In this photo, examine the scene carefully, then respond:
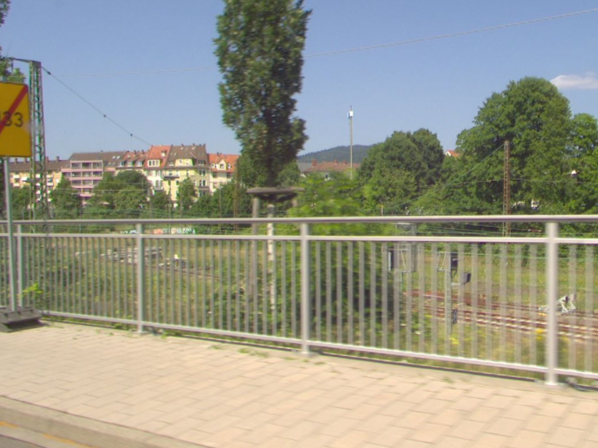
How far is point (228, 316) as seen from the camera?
8097 mm

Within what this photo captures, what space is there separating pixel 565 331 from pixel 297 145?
35.0m

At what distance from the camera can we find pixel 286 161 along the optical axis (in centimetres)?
818

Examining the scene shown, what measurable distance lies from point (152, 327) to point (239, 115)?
9.24 feet

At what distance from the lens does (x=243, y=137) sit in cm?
821

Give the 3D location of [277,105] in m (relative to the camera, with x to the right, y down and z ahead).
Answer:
(-0.24, -1.46, 7.89)

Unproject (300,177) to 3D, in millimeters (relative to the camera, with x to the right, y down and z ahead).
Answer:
(48, -549, 7467)

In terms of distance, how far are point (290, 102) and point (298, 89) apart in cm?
25

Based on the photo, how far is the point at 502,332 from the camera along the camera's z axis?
37549 millimetres

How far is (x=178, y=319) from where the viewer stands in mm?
8011

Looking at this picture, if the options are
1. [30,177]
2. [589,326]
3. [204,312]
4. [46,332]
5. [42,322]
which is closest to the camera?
[204,312]

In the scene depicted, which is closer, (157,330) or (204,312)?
(204,312)

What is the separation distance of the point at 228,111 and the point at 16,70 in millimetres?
5999

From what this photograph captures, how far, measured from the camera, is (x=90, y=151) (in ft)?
28.1

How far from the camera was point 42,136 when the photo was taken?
840 cm

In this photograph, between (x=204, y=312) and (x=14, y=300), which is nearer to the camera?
(x=204, y=312)

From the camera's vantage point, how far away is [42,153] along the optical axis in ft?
27.2

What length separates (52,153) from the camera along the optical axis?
27.6ft

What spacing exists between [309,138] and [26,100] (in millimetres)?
3547

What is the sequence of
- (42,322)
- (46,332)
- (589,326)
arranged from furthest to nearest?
1. (589,326)
2. (42,322)
3. (46,332)

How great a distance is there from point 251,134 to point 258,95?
1.60 ft

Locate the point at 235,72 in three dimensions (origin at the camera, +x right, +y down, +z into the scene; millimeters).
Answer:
(-777, -1877, 7989)

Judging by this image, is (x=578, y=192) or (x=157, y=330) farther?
(x=578, y=192)
